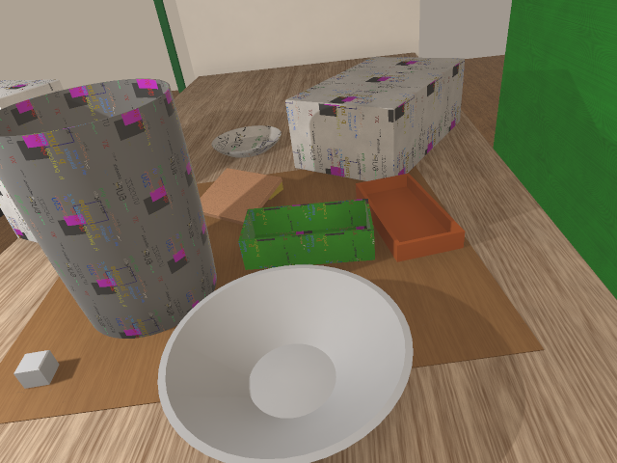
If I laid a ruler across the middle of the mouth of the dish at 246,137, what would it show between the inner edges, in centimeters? 12
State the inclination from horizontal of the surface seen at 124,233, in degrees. 88
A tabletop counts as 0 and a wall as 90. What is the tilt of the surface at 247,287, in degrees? 40
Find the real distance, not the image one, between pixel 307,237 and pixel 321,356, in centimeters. 12
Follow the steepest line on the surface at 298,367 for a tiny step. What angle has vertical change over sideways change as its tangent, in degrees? 0
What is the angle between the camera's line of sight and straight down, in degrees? 57
